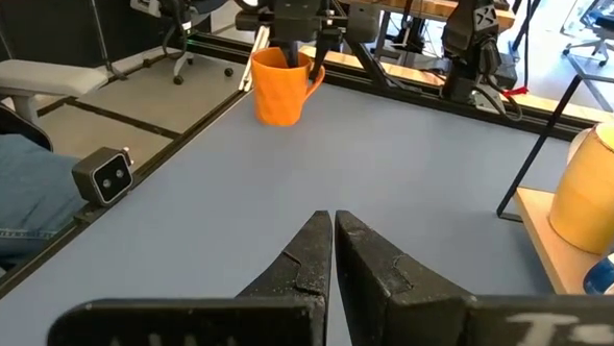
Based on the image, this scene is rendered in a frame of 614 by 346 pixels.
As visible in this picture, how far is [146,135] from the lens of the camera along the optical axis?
6.699 feet

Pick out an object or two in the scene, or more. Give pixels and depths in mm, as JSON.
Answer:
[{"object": "orange mug", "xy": [277, 95], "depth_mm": 504}]

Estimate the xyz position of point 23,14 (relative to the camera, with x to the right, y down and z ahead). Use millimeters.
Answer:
(-1766, -990, 2092)

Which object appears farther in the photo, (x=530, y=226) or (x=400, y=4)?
(x=400, y=4)

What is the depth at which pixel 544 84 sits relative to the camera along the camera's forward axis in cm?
326.6

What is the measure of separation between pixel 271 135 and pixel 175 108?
2.043 metres

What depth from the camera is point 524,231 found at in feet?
1.319

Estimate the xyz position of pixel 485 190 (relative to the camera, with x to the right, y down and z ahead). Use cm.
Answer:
(24.1, 2.3, 45.8)

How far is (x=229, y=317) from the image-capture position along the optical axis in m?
0.035

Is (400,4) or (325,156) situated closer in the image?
(325,156)

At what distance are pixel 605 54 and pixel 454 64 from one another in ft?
14.756

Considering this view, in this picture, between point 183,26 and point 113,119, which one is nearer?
point 183,26

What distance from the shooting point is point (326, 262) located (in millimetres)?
72

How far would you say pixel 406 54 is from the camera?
2.610m

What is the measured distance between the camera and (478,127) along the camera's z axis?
1.972 feet

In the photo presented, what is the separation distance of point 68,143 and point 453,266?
2.182 metres

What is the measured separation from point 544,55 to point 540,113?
13.842 feet

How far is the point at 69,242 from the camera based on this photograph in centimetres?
32.6
